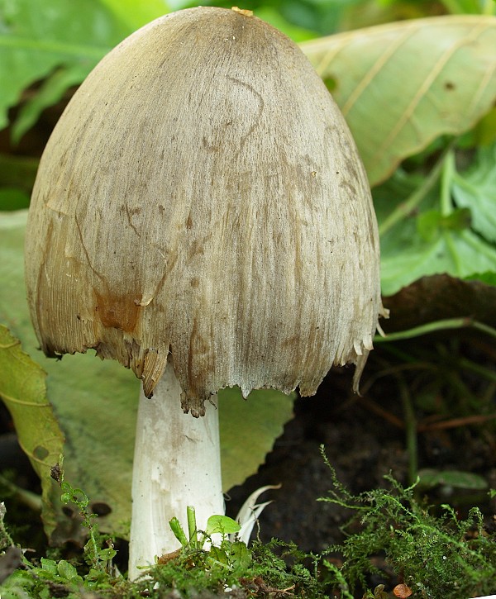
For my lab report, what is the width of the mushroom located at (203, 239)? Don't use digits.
Six centimetres.
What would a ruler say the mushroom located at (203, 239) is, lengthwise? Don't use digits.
Nine centimetres.
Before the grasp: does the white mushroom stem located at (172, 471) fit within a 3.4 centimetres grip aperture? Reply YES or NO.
YES.
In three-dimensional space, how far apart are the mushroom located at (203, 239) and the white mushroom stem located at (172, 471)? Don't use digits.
Five centimetres.
